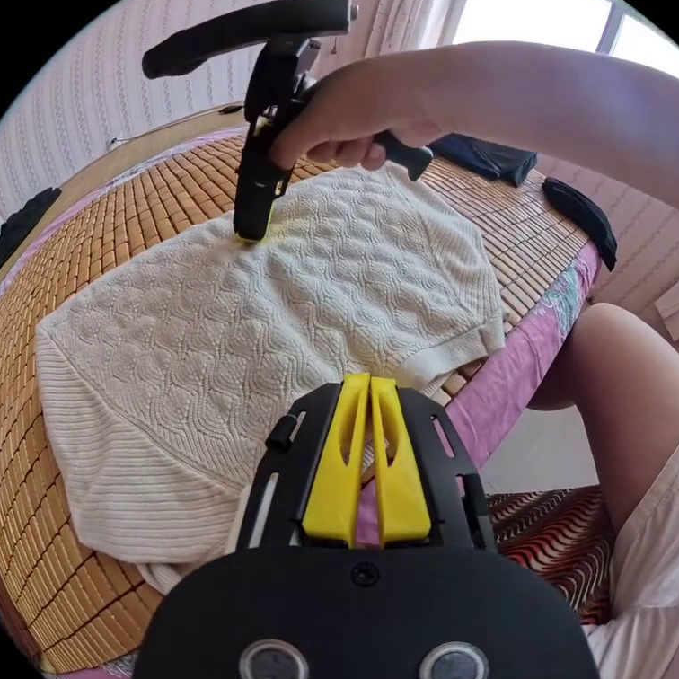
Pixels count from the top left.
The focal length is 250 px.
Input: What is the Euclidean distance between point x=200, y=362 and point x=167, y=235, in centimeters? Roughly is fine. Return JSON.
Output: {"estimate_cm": 24}
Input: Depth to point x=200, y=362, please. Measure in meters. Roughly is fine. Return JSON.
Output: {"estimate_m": 0.18}
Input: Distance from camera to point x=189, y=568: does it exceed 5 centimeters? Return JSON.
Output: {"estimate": true}
